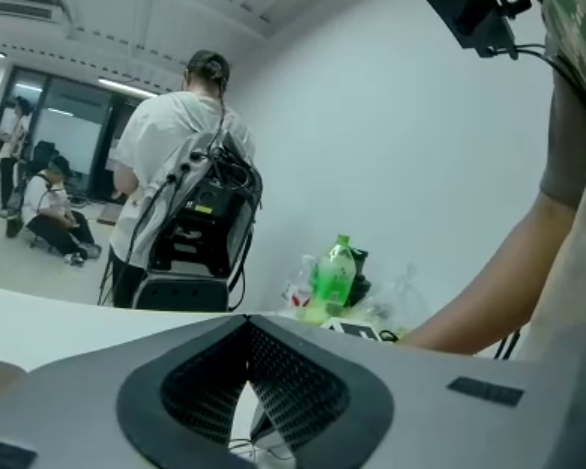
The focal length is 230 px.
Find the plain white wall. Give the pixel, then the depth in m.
(395, 110), 0.9 metres
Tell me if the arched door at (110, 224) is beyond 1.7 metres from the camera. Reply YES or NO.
There isn't an arched door in this view.
